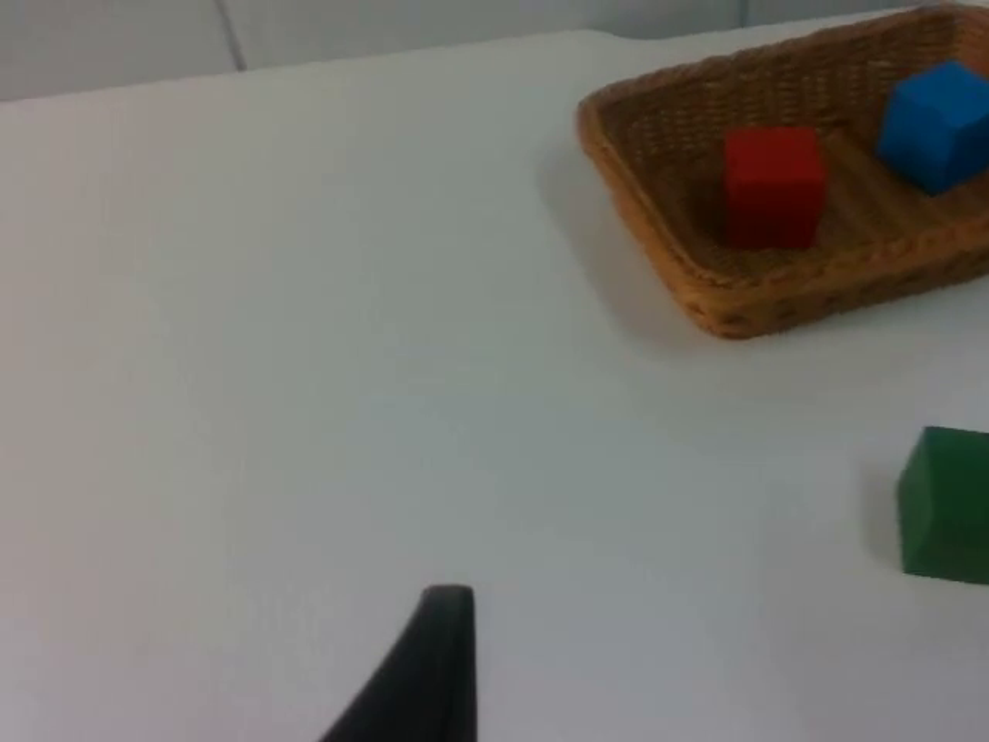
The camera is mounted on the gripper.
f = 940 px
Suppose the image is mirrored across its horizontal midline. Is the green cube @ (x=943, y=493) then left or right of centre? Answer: right
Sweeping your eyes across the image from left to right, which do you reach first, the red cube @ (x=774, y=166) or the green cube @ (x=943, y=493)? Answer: the red cube
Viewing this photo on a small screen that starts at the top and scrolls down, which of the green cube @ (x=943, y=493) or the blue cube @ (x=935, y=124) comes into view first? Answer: the blue cube
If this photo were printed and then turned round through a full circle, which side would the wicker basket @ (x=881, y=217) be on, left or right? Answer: right
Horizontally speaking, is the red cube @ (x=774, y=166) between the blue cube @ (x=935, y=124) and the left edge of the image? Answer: yes
